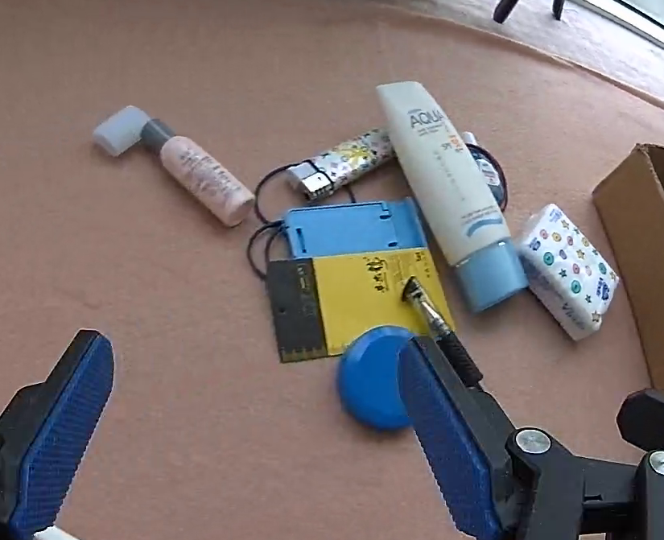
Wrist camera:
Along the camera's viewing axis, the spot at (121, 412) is 19.1 cm out.
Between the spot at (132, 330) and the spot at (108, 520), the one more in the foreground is the spot at (108, 520).
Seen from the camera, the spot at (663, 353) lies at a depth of 29.0 cm.
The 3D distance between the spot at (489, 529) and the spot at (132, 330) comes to 18.1 cm.
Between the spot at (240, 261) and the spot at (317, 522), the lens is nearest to the spot at (317, 522).
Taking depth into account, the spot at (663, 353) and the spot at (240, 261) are 29.3 cm apart.
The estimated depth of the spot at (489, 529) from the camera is 6.7 cm.
